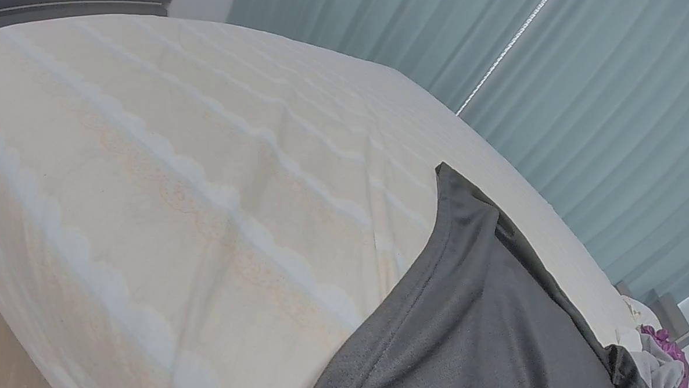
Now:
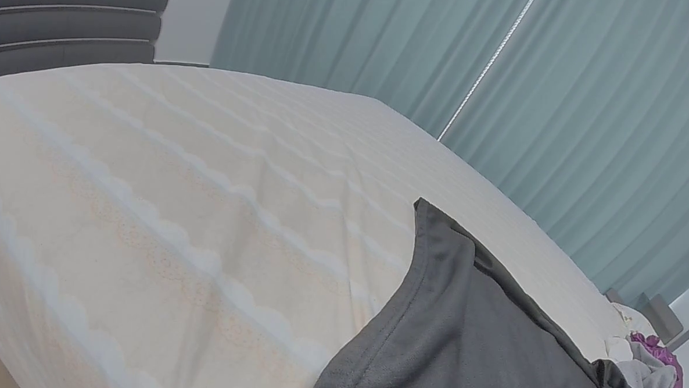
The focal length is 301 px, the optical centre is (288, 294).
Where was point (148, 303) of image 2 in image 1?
[158, 235]
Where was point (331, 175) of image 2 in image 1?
[352, 130]
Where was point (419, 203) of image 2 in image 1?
[441, 167]
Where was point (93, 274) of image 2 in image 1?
[99, 204]
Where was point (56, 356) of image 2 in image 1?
[54, 294]
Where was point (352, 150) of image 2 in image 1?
[373, 111]
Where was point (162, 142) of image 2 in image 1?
[177, 84]
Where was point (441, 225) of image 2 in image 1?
[463, 192]
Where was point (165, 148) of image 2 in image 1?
[180, 89]
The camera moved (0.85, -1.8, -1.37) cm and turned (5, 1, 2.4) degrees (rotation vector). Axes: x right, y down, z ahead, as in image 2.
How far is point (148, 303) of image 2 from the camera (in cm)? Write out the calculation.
Same point in image 1: (158, 235)
Lens distortion: too large to triangulate
Estimated depth ~ 14.8 cm
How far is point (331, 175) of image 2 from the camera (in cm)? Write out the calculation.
Same point in image 1: (352, 130)
Lens distortion: too large to triangulate
Estimated depth ~ 33.2 cm
